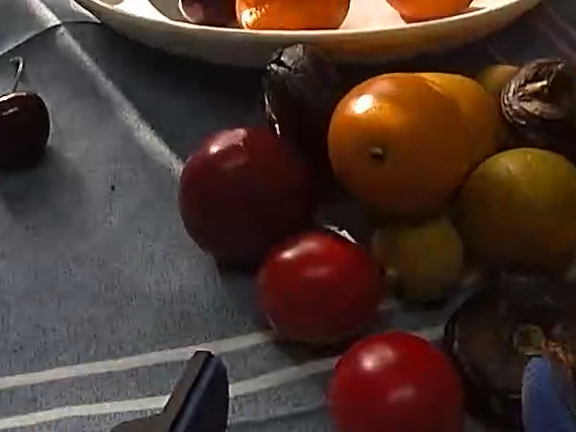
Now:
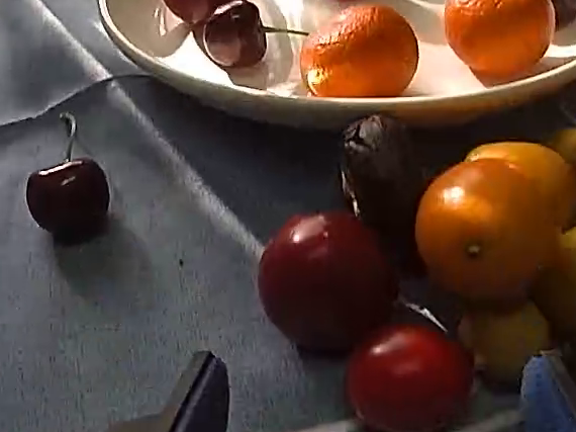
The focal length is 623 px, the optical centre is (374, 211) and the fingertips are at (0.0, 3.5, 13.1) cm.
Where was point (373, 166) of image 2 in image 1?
[292, 85]
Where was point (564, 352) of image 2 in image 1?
[479, 271]
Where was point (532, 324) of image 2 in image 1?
[445, 240]
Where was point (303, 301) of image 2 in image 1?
[219, 214]
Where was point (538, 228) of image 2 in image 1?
[452, 146]
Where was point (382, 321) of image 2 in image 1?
[295, 232]
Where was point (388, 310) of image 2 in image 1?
[303, 224]
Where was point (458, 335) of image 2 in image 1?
[370, 249]
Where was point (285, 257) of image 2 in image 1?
[202, 169]
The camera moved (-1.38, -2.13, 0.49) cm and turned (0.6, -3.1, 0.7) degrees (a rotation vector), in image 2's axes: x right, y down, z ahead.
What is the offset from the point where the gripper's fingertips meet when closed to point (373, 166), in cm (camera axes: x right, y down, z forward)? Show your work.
Same point in image 1: (292, 85)
Lens distortion: small
With the camera's turn undone = (292, 85) rotated by (-0.6, 3.1, -0.7) degrees = (325, 93)
Shift in y = 93 - 166 = -73 px
Pixels from centre = 93 - 211 = -118 px
Depth = (focal length · move down - pixels from centre · move ahead) / shift = (623 · (-2.13) - (-118) · 0.49) / (-73) = (-1326.99 - (-57.82)) / (-73) = -1269.17 / (-73) = 17.4 cm
Right of the camera = (x - centre x) · depth / focal length = (373 - 374) · 17.4 / 623 = 0.0 cm
Down from the camera = (y - centre y) · depth / focal length = (166 - 211) · 17.4 / 623 = -1.3 cm
Offset = (right, down, depth) - fingertips = (0.0, -1.3, 17.4) - (0.0, 3.5, 13.1) = (0.0, -4.8, 4.3) cm
Between the fingers? no
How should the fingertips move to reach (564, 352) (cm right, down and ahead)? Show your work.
Same point in image 1: (479, 271)
Lens distortion: too large to triangulate
Estimated depth ≈ 15.7 cm
Right of the camera ≈ 5.0 cm
Down from the camera ≈ 3.8 cm
Offset = (right, down, depth) - fingertips = (5.0, 3.8, 15.7) - (0.0, 3.5, 13.1) = (5.0, 0.3, 2.6) cm
Between the fingers? no
